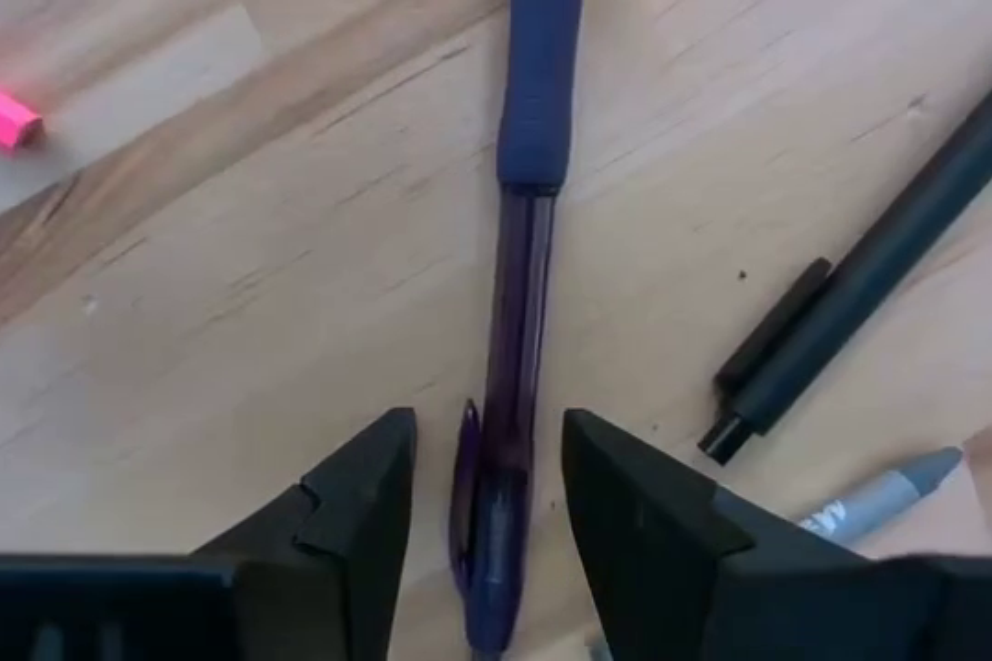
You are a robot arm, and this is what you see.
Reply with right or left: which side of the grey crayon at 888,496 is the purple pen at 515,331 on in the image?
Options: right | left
left
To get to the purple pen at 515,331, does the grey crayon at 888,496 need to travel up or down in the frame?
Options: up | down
up
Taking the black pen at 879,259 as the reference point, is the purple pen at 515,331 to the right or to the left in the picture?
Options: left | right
left
